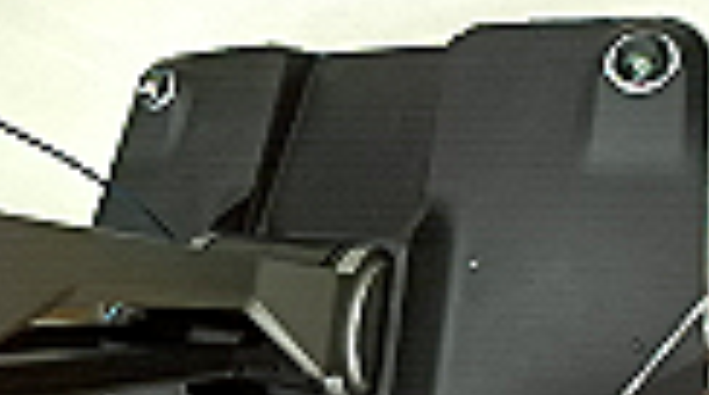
Check whether the spot at column 427, row 194 lies at a greater depth than the spot at column 647, row 206. Answer yes or no. Yes
What's the distance from my viewpoint to the spot at column 328, row 124? No need to be exact. Write numbers in words. Fifty-nine centimetres
From the camera's point of view, which is nearer: the spot at column 124, row 357 or the spot at column 136, row 107? The spot at column 124, row 357
What's the z-distance of the spot at column 20, row 235 from the camera? No need to be exact. Write numbers in words. Twenty-one centimetres
The spot at column 427, row 66 — depth? No need to be exact. Write numbers in words. Fifty-six centimetres
distance from the spot at column 427, row 194 to the spot at column 427, row 66? No need to be exact. Write numbers in words. Seventeen centimetres
